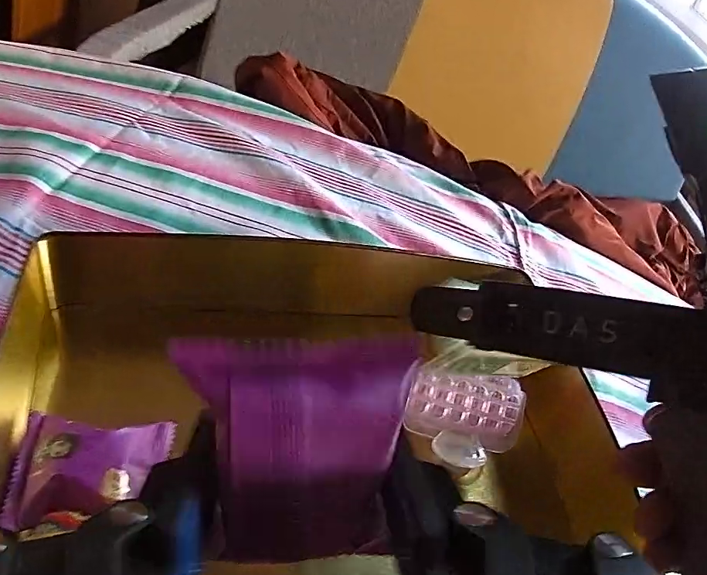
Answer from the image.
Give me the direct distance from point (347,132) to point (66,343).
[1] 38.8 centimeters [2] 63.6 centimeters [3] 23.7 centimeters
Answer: 1
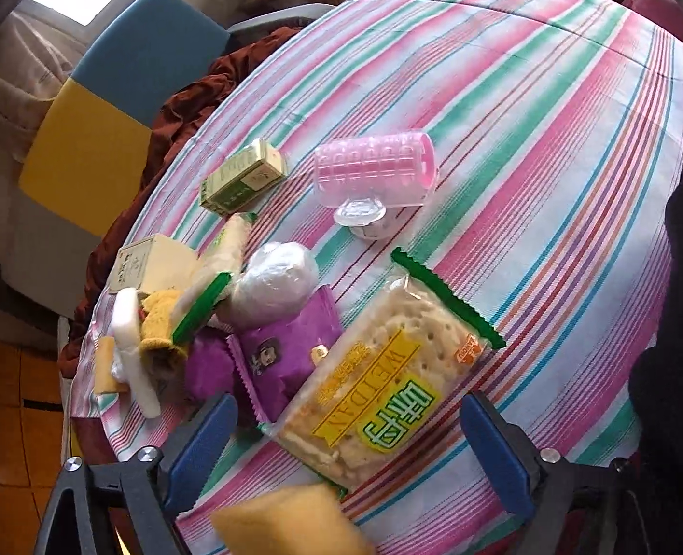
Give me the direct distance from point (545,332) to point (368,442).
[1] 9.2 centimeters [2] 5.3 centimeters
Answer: 1
